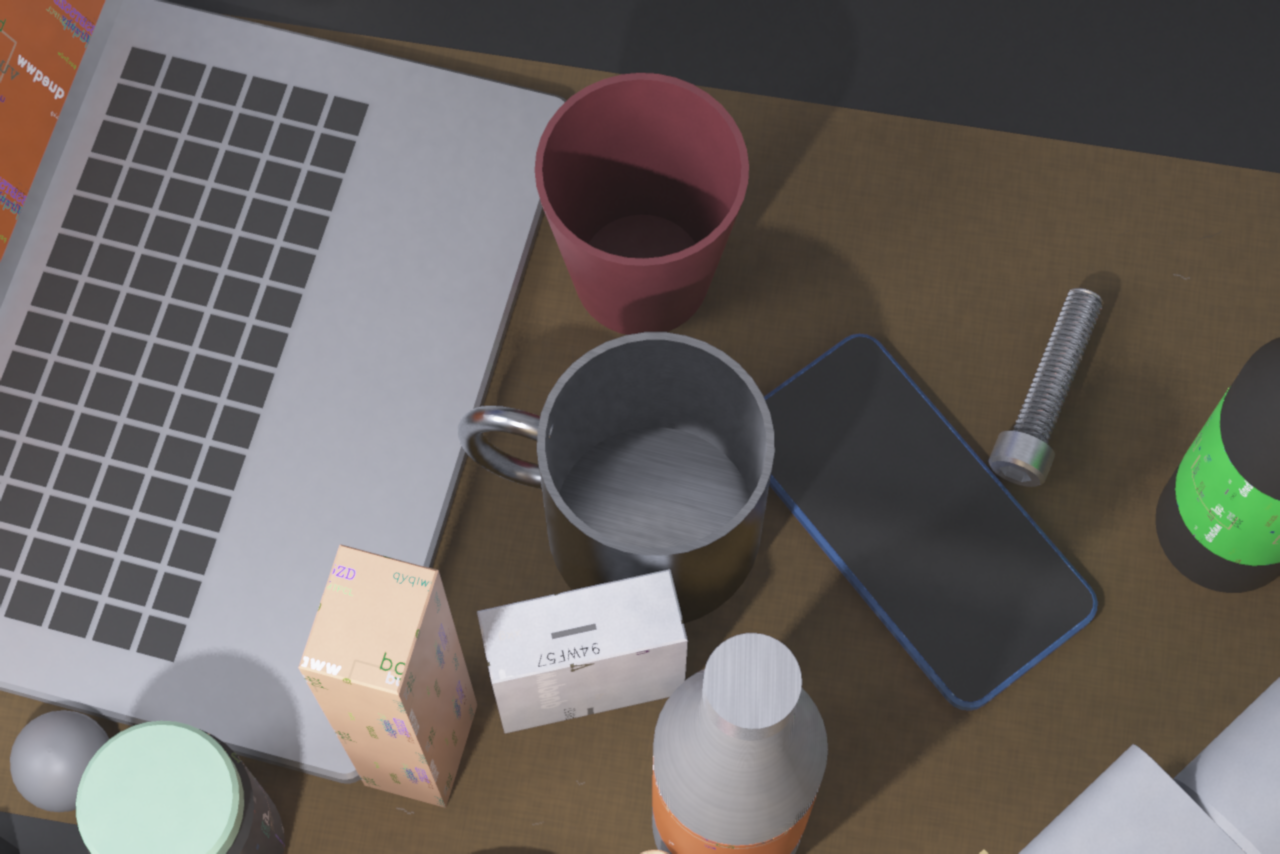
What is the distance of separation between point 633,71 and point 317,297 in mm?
179

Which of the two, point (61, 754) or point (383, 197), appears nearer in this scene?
point (61, 754)

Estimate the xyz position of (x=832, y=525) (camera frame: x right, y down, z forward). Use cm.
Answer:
(8.0, 4.1, 95.8)

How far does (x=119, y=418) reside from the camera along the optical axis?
97.1 centimetres

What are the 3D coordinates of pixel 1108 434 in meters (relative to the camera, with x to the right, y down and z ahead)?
(0.199, 0.003, 0.981)

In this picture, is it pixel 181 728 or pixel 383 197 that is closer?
pixel 181 728

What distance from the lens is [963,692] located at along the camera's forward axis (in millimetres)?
933

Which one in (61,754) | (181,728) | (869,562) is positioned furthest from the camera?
(869,562)

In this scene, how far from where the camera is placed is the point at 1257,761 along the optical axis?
0.764 metres

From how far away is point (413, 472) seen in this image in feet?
3.157

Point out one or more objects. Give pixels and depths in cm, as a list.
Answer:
- bottle (738, 754): 73.7 cm
- box (391, 674): 74.8 cm

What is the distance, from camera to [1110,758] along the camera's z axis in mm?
932

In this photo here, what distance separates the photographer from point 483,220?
100.3 centimetres

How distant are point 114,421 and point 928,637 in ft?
1.152

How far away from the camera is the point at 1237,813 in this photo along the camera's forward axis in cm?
75.7

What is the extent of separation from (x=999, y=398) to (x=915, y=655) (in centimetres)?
12.2

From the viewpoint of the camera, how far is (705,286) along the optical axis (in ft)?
3.178

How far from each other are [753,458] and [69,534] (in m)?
0.284
